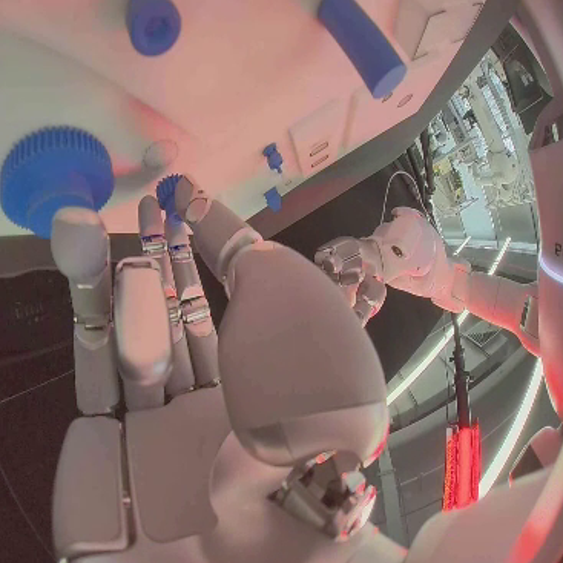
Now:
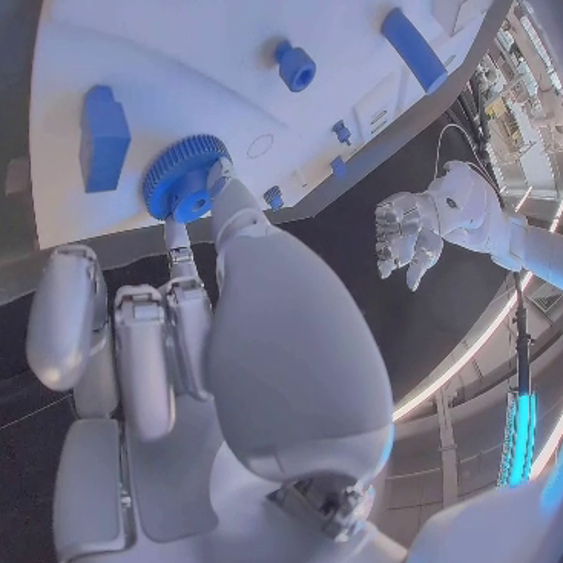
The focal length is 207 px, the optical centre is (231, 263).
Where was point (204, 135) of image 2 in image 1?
[69, 128]
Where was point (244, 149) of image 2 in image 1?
[135, 155]
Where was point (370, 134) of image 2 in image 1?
[310, 168]
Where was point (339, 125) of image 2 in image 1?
[271, 148]
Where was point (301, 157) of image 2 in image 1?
[222, 179]
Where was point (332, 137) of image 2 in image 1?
[261, 161]
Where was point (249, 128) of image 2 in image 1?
[135, 126]
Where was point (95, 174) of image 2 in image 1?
moved
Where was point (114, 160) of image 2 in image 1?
moved
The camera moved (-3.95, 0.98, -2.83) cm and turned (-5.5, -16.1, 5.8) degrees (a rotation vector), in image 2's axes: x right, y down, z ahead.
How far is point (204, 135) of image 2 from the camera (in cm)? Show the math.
In image 1: (69, 128)
Lens distortion: too large to triangulate
Depth by eye ≈ 10.7 cm
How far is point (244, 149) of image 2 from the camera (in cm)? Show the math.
In image 1: (135, 155)
Lens distortion: too large to triangulate
Depth by eye ≈ 14.2 cm
